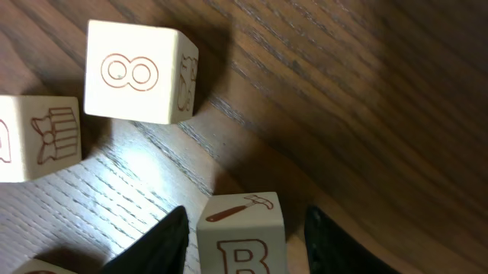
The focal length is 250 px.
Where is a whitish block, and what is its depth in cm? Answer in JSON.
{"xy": [141, 56], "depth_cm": 7.6}
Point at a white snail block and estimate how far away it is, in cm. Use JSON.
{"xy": [40, 118], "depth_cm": 9.0}
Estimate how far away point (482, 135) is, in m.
0.106
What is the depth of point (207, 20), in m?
0.104
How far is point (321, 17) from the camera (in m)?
0.102
